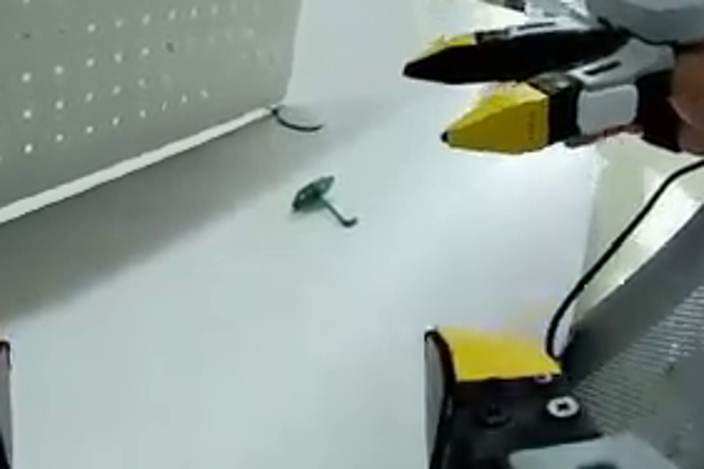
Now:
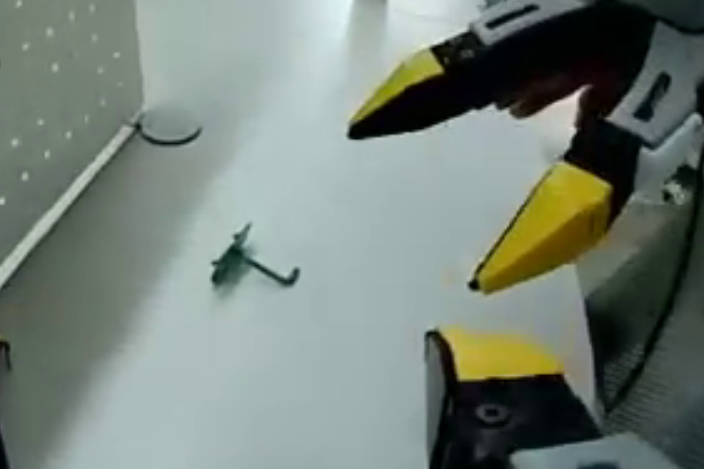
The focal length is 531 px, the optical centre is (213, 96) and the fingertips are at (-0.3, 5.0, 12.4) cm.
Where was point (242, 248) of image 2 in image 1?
[322, 193]
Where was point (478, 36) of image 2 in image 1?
[509, 32]
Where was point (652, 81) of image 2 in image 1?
[607, 63]
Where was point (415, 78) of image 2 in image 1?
[453, 44]
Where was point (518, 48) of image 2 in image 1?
[532, 43]
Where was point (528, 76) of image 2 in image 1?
[540, 67]
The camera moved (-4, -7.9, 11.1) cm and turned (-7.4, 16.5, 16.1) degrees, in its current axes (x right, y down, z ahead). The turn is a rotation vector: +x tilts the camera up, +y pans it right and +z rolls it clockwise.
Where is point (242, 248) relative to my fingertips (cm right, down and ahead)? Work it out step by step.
In image 1: (322, 193)
Lens distortion: small
With the camera's turn undone = (322, 193) rotated by (7.4, -16.5, -16.1) degrees = (181, 111)
Parallax in y = 111 - 248 = -137 px
Pixels from centre = 111 - 96 = 15 px
Depth = (focal length · move down - pixels from centre · move ahead) / parallax = (531 · (-7.9) - 15 · 11.1) / (-137) = (-4194.9 - 166.5) / (-137) = -4361.4 / (-137) = 31.8 cm
Right of the camera ≈ 1.8 cm
Down from the camera ≈ 9.5 cm
Offset = (right, down, depth) - fingertips = (1.8, 9.5, 31.8) - (-0.3, 5.0, 12.4) = (2.1, 4.5, 19.4) cm
Between the fingers? no
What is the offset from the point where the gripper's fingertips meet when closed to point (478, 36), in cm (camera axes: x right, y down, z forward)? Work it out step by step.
In image 1: (509, 32)
Lens distortion: too large to triangulate
Estimated depth ≈ 20.6 cm
Right of the camera ≈ 11.3 cm
Down from the camera ≈ -2.6 cm
Offset = (right, down, depth) - fingertips = (11.3, -2.6, 20.6) - (-0.3, 5.0, 12.4) = (11.6, -7.6, 8.2) cm
Between the fingers? no
